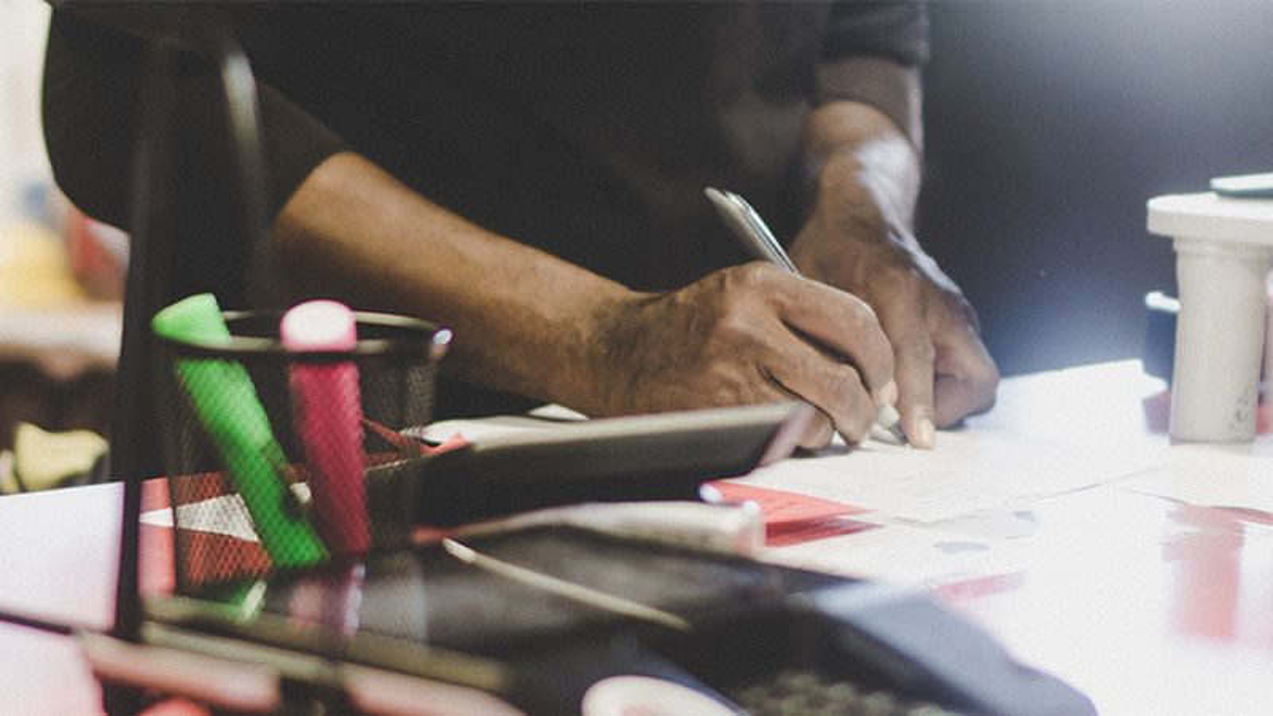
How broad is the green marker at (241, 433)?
2.1 cm

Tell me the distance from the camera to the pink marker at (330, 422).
Around 78.3 cm.

